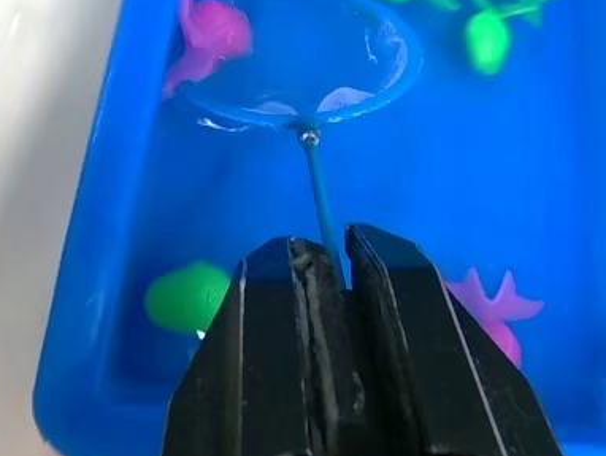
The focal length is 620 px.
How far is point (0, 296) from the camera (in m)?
0.167
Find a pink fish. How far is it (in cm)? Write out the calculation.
Position in the image: (216, 29)
Endpoints: (185, 38), (251, 50)
Size in pixels = sqrt((251 - 185)^2 + (50 - 38)^2) = 67 px
Physical size: about 2.2 cm
Depth = focal length * physical size / size in pixels = 620 * 2.2 / 67 = 20.4 cm
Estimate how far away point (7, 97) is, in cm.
18.2
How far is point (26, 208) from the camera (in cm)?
17.6
